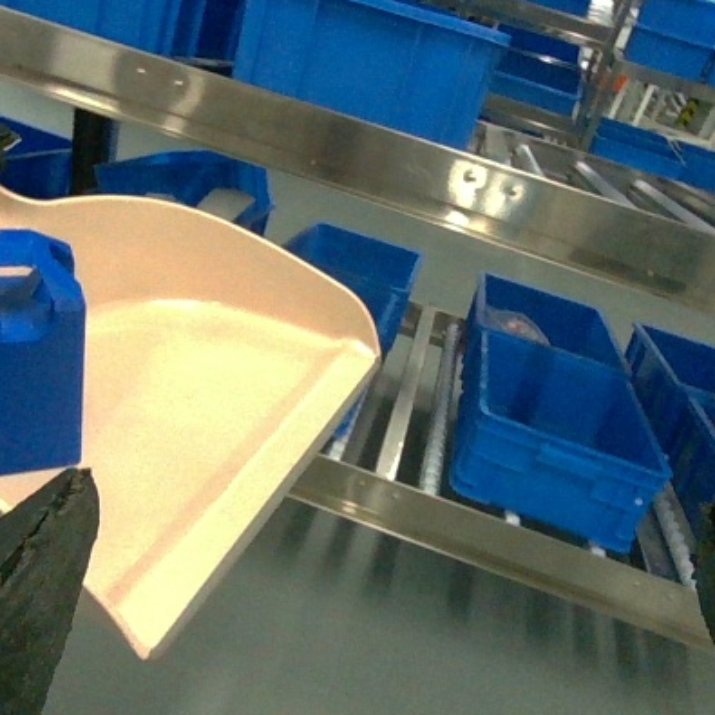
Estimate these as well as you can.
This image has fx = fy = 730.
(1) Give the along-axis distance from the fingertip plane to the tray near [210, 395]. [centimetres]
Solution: about 21 cm
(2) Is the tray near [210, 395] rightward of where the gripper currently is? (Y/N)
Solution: N
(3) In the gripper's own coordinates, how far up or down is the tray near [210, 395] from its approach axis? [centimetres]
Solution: down: 14 cm
